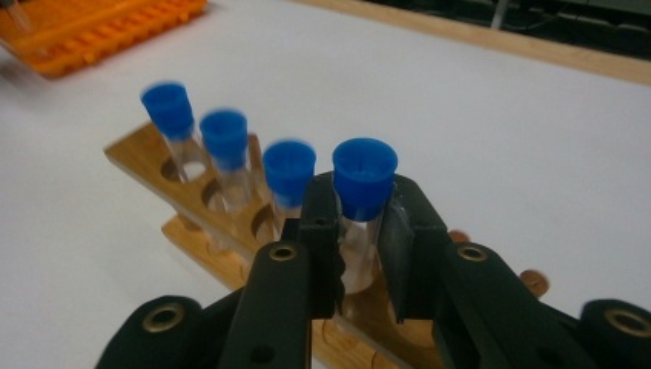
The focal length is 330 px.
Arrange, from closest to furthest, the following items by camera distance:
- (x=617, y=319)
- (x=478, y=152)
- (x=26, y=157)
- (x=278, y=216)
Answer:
(x=617, y=319)
(x=278, y=216)
(x=478, y=152)
(x=26, y=157)

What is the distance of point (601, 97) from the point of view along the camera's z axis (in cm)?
31.0

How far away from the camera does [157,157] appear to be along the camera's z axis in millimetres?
160

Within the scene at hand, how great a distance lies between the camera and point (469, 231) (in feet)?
0.73

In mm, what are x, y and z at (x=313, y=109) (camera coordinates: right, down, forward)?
(-10, -71, 320)

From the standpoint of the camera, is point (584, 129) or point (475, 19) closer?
point (584, 129)

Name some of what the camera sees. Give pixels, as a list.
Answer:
- blue-capped tube (364, 202)

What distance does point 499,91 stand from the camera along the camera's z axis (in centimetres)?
32.4

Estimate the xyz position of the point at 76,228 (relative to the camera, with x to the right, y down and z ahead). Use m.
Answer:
(-0.181, 0.032, 0.240)

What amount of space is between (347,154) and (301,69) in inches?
12.34

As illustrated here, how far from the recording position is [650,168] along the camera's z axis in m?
0.25

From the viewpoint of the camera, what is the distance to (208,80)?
1.198ft

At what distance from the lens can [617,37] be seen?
157.2 cm

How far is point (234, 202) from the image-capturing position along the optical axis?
5.39 inches

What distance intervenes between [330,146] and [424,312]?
21.5 cm

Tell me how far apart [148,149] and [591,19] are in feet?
7.27

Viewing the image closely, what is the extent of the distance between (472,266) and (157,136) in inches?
6.37

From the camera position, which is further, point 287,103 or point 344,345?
point 287,103
